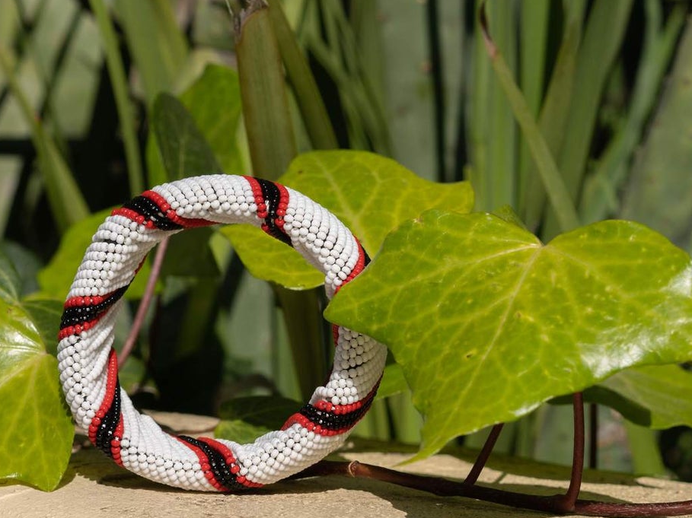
The beaded bracelet at pixel (102, 361) is roughly 83 millimetres across.
The distance between the lens and the beaded bracelet at pixel (102, 361) is 478 millimetres.
